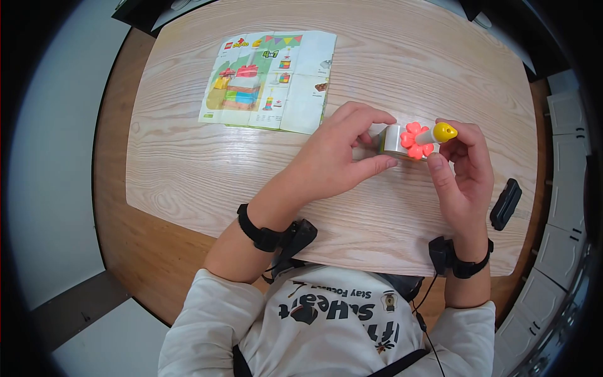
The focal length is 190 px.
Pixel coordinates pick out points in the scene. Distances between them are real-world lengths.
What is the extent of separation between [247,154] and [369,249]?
255mm

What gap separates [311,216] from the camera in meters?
0.31

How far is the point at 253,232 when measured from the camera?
24.3 centimetres

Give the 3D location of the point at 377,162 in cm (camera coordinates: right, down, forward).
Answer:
(8.4, -4.2, 20.9)

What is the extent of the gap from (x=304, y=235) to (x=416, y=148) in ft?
0.59

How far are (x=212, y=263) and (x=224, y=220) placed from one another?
0.09 metres

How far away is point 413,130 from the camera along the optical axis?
17.6 centimetres

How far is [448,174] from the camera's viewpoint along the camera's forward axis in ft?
0.47

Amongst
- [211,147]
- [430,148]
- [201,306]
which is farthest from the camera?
[211,147]

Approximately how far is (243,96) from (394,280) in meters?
0.51

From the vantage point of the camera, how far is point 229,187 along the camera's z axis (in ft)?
1.07

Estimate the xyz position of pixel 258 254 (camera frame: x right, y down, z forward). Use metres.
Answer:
(-0.068, 0.082, 0.271)

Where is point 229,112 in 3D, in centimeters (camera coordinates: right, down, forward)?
(-13.2, -15.4, 30.1)

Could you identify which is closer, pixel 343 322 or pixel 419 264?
pixel 343 322

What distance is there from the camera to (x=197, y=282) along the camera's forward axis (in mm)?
246

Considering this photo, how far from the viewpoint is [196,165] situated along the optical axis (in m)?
0.33

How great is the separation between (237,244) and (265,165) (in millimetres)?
132

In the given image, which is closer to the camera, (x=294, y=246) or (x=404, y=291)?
(x=294, y=246)

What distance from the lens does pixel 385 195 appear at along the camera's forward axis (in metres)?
0.28

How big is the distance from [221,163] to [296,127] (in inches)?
5.83

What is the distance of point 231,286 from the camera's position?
0.25 m

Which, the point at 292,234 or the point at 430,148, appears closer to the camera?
the point at 430,148

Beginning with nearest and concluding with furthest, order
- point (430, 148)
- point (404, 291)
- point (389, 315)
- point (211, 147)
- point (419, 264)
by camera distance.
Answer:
point (430, 148)
point (389, 315)
point (419, 264)
point (211, 147)
point (404, 291)
